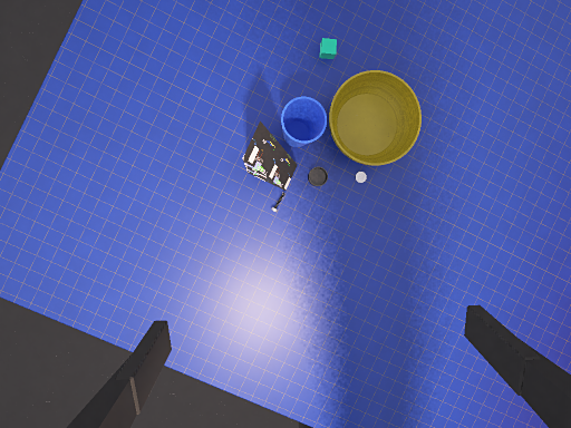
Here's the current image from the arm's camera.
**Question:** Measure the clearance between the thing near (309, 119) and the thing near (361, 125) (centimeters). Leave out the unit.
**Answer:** 1.8

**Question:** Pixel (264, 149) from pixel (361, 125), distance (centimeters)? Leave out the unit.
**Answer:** 21.9

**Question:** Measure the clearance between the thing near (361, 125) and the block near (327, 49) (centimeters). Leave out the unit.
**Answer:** 5.5

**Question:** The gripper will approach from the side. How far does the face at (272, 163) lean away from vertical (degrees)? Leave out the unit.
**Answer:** 22

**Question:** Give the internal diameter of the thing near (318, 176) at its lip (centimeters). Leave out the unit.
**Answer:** 3.0

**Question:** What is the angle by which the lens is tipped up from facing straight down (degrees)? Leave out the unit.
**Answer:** 5

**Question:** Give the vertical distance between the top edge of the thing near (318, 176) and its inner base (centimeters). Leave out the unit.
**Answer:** 1.1

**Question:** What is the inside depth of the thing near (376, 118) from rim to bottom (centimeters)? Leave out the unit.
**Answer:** 4.3

